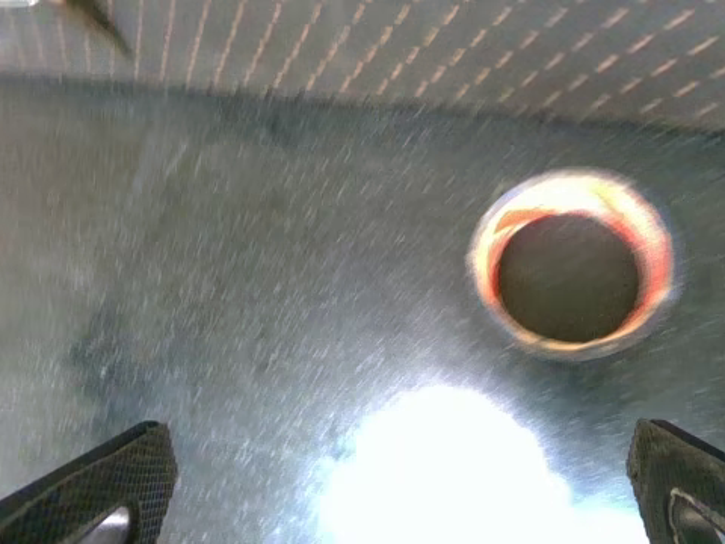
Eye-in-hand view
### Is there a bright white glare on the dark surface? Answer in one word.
Yes

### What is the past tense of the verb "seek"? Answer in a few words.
Sought

### please estimate depth for the tape roll at pixel <574, 346>
Use millimeters.
Depth: 247 millimetres.

### Kindly provide the distance between the point at <278, 298> and the tape roll at pixel <574, 346>. Use millimeters.
The distance is about 185 millimetres.

### What's the distance to the point at <192, 378> from the camera position, in millimeters?
343 millimetres, roughly.

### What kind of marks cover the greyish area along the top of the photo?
Rows of small pale dashes

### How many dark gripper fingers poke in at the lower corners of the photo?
Two

